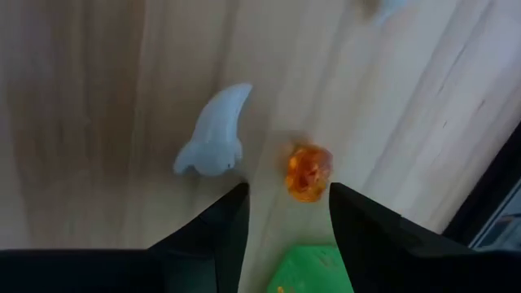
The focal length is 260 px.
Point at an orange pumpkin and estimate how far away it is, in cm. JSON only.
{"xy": [308, 172], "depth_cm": 11.3}
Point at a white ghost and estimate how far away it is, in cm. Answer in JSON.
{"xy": [213, 142], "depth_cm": 9.2}
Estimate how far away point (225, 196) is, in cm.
8.9
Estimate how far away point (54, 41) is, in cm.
6.4
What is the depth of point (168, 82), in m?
0.079
